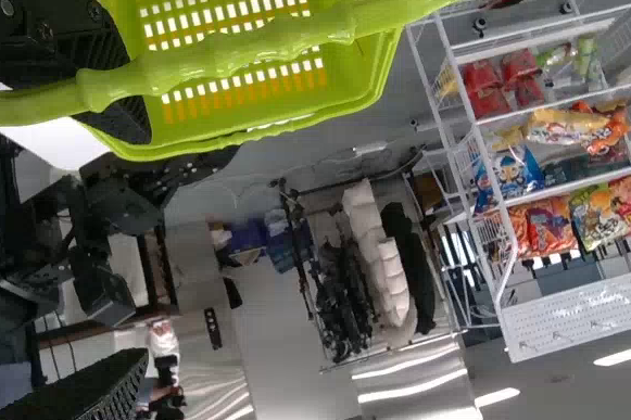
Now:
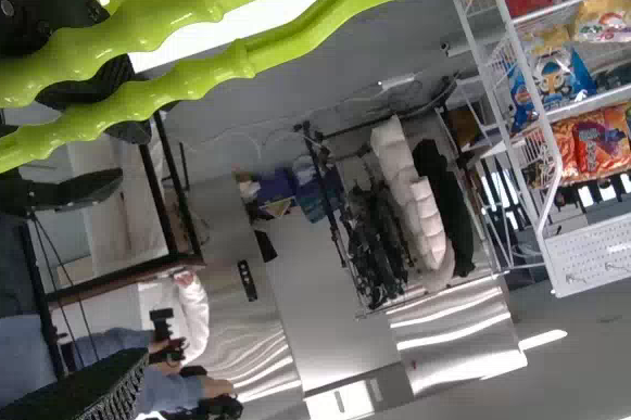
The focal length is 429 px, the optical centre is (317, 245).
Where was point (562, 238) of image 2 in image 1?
[516, 308]
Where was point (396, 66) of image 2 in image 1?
[370, 136]
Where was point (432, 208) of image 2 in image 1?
[398, 268]
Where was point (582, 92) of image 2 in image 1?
[533, 183]
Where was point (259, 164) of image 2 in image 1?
[232, 213]
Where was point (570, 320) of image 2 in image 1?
[522, 379]
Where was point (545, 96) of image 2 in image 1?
[503, 183]
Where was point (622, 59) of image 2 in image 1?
[565, 154]
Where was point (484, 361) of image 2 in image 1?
[442, 418]
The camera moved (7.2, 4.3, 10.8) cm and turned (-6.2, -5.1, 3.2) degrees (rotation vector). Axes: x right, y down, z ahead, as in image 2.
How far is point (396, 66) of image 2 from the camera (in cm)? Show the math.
Match in image 1: (370, 136)
Lens distortion: small
Corrected for the turn = (370, 136) rotated by (6.2, 5.1, -3.2) degrees = (404, 79)
Parallax in y = 79 − 66 = 13 px
Pixels from centre = 79 − 245 = -166 px
Depth = (focal length × move down − pixels from centre × move ahead) ÷ parallax = (429 × 4.3 − (-166) × 10.8) ÷ 13 = (1844.7 − (-1792.8)) ÷ 13 = 3637.5 ÷ 13 = 279.8 cm
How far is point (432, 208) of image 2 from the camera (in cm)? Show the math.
Match in image 1: (398, 268)
Lens distortion: small
Corrected for the turn = (398, 268) rotated by (6.2, 5.1, -3.2) degrees = (438, 216)
Parallax in y = 216 − 208 = 8 px, too small to triangulate
Depth ≈ 302.8 cm
